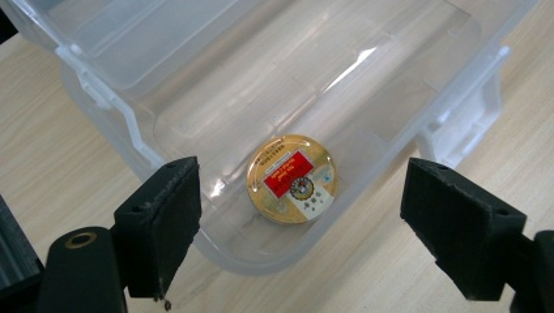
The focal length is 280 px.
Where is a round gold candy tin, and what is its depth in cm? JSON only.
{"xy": [292, 175], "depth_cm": 21.9}
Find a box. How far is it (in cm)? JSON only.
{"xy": [199, 77], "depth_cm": 27.9}
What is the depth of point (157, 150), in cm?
25.8
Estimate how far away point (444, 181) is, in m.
0.080
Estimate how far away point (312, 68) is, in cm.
27.4
